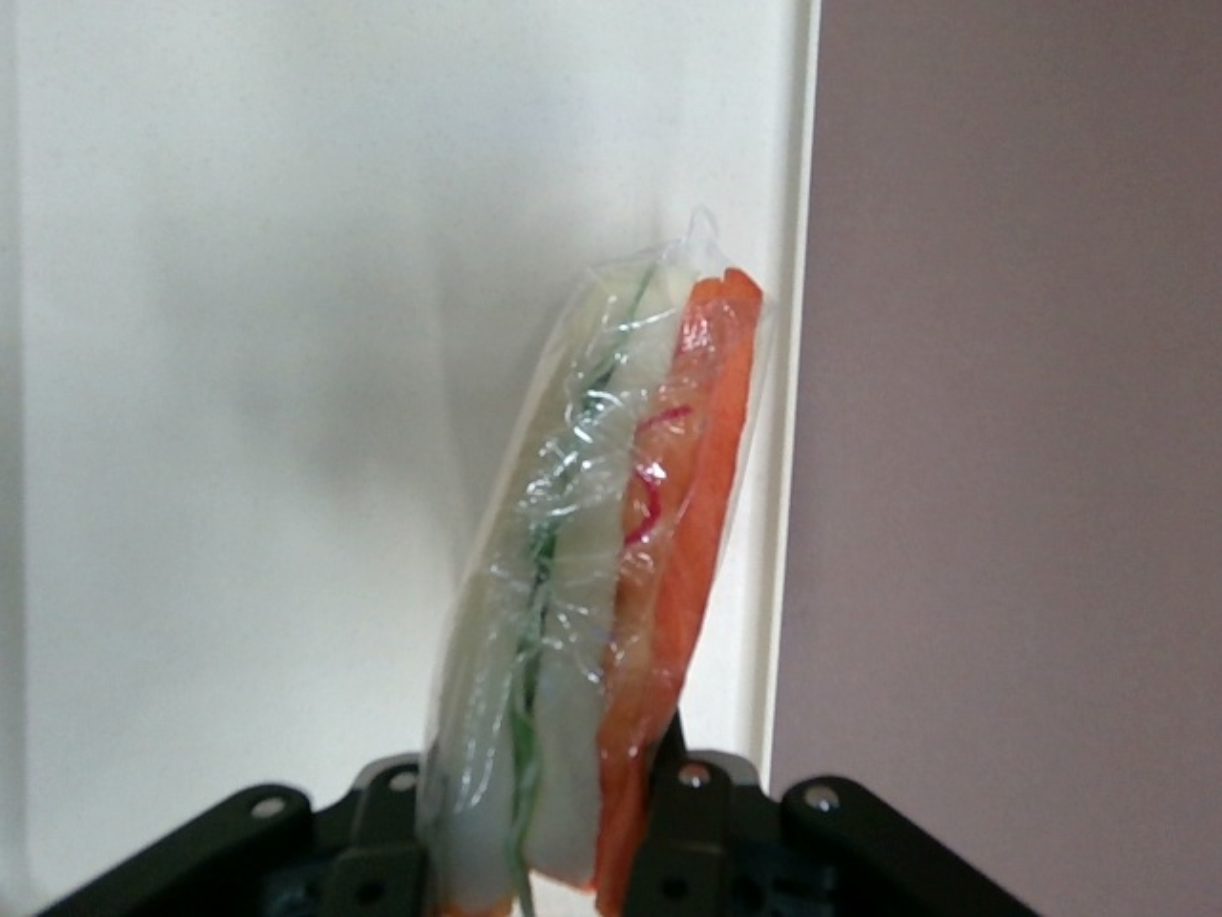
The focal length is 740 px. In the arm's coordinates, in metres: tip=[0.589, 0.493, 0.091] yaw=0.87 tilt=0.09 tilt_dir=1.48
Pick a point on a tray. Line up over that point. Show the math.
Tray: at (249, 384)
Where the gripper would land: (573, 712)
Error right in the image: about -0.103 m
Error up in the image: about 0.073 m
Image right, in the arm's axes = (cos(yaw), sin(yaw)) = (cos(0.87), sin(0.87)) = (0.645, 0.764)
Image up, in the arm's axes = (-sin(yaw), cos(yaw)) = (-0.764, 0.645)
Move = error right * image right + error up * image up = -0.103 * (0.645, 0.764) + 0.073 * (-0.764, 0.645) = (-0.122, -0.032) m
Goal = tip + move = (0.589, 0.493) + (-0.122, -0.032) = (0.467, 0.461) m
Distance to move = sqrt((-0.122)^2 + (-0.032)^2) = 0.126 m
Lined up before moving (within 0.02 m)? 0.126 >= 0.02, so no
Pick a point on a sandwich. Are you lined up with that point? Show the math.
Sandwich: at (600, 575)
Where the gripper would land: (573, 712)
Error right in the image: about 0.005 m
Error up in the image: about 0.036 m
Image right, in the arm's axes = (cos(yaw), sin(yaw)) = (cos(0.87), sin(0.87)) = (0.645, 0.764)
Image up, in the arm's axes = (-sin(yaw), cos(yaw)) = (-0.764, 0.645)
Move = error right * image right + error up * image up = 0.005 * (0.645, 0.764) + 0.036 * (-0.764, 0.645) = (-0.024, 0.027) m
Goal = tip + move = (0.589, 0.493) + (-0.024, 0.027) = (0.565, 0.520) m
Distance to move = sqrt((-0.024)^2 + 0.027^2) = 0.036 m
Lined up (within 0.02 m)? 0.036 >= 0.02, so no
